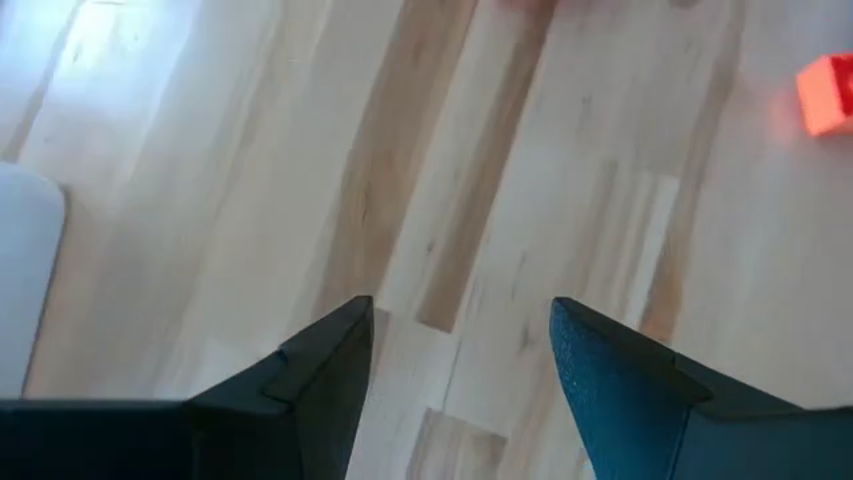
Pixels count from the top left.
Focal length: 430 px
the small orange brick lateral position vs fingertips: Right by 6.8 inches.
TCP approach offset of the small orange brick: 4.6 inches.
